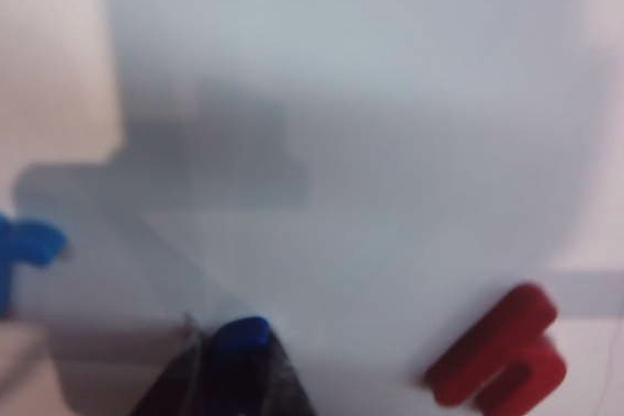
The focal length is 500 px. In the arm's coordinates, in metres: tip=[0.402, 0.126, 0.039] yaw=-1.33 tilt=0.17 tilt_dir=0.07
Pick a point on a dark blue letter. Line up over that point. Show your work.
Dark blue letter: pixel (241, 334)
Where the gripper would land: (232, 345)
Error right in the picture ≈ 0.002 m
Error up in the picture ≈ 0.004 m
Picture right, in the arm's axes = (cos(yaw), sin(yaw)) = (cos(-1.33), sin(-1.33)) = (0.238, -0.971)
Picture up, in the arm's axes = (-sin(yaw), cos(yaw)) = (0.971, 0.238)
Move = error right × picture right + error up × picture up = 0.002 × (0.238, -0.971) + 0.004 × (0.971, 0.238) = (0.004, -0.001) m
Target = tip + move = (0.402, 0.126) + (0.004, -0.001) = (0.406, 0.125) m
Length of the move = √(0.004² + (-0.001)²) = 0.004 m
Already lined up (within 0.02 m)? 0.004 < 0.02, so yes
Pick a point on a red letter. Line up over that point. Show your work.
Red letter: pixel (498, 356)
Where the gripper would land: (232, 345)
Error right in the picture ≈ 0.050 m
Error up in the picture ≈ -0.001 m
Picture right, in the arm's axes = (cos(yaw), sin(yaw)) = (cos(-1.33), sin(-1.33)) = (0.238, -0.971)
Picture up, in the arm's axes = (-sin(yaw), cos(yaw)) = (0.971, 0.238)
Move = error right × picture right + error up × picture up = 0.050 × (0.238, -0.971) + (-0.001) × (0.971, 0.238) = (0.011, -0.049) m
Target = tip + move = (0.402, 0.126) + (0.011, -0.049) = (0.413, 0.077) m
Length of the move = √(0.011² + (-0.049)²) = 0.050 m
Already lined up (within 0.02 m)? 0.050 ≥ 0.02, so no
